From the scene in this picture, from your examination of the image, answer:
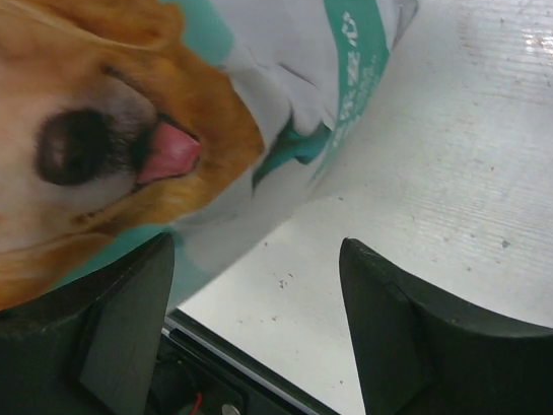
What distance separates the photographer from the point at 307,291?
15.01 inches

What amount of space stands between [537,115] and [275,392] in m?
0.36

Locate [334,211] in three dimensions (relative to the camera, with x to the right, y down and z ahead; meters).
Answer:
(0.049, 0.003, 0.343)

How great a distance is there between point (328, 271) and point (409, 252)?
0.256 ft

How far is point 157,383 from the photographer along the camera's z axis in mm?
472

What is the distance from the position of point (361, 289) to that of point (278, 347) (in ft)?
1.08

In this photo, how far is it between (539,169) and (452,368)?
0.24 meters

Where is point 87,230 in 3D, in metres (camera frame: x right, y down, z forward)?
(-0.056, 0.007, 0.117)

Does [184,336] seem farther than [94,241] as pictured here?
Yes

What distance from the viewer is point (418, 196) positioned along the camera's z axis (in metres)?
0.30

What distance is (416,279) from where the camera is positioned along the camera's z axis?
102 millimetres

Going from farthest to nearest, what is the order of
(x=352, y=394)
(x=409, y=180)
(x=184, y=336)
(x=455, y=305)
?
(x=184, y=336) > (x=352, y=394) > (x=409, y=180) > (x=455, y=305)

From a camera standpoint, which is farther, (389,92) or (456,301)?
(389,92)

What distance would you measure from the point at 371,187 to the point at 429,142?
0.184 ft

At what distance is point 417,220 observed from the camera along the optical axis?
304 mm

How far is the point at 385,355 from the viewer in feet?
0.32

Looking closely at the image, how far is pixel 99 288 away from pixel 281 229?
0.29m

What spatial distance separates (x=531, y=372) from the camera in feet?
0.17

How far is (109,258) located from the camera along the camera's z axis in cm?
13.0

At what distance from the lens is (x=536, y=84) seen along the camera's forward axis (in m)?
0.24

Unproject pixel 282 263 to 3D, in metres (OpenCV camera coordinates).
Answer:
(0.006, 0.054, 0.390)

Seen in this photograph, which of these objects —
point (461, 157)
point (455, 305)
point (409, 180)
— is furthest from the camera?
point (409, 180)

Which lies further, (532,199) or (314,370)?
(314,370)
